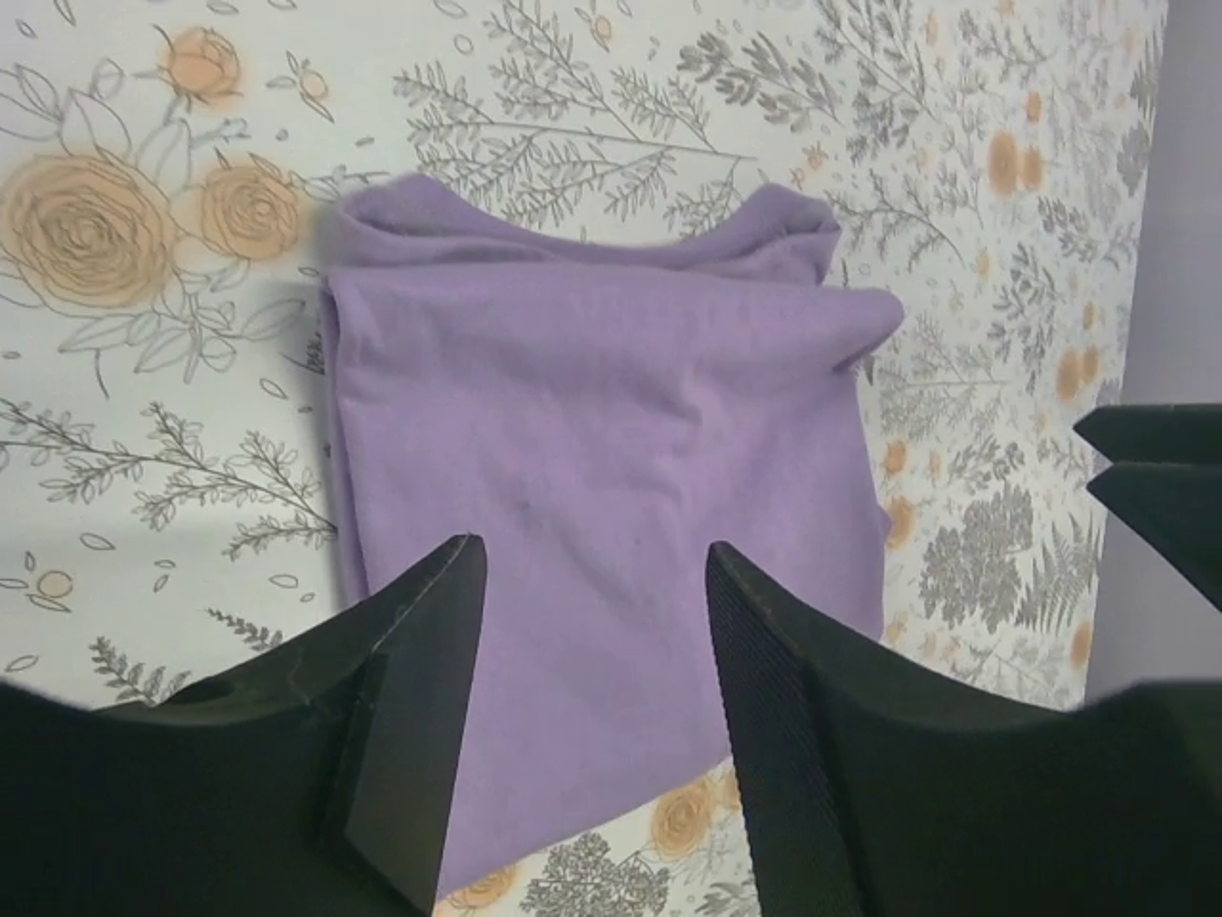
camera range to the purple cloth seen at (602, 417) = 26.5 centimetres.
